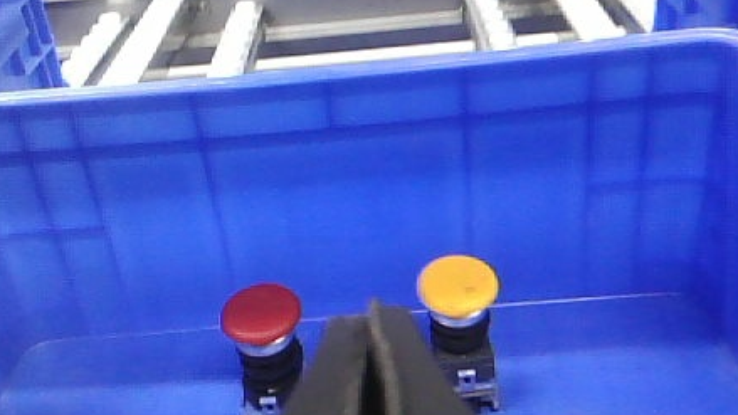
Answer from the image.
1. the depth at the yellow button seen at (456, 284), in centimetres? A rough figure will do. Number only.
40
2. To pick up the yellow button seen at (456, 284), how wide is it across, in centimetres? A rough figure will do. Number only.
4
